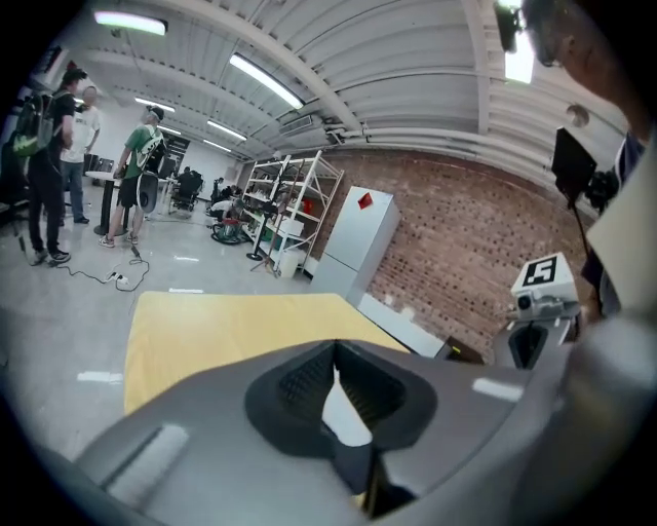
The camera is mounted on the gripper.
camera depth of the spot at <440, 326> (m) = 1.47
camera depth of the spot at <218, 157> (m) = 4.14
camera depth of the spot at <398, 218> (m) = 1.77
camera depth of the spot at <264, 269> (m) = 2.28
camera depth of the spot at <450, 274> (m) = 1.48
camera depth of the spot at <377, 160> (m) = 2.14
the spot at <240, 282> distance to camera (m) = 1.70
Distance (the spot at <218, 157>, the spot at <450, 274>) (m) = 7.17
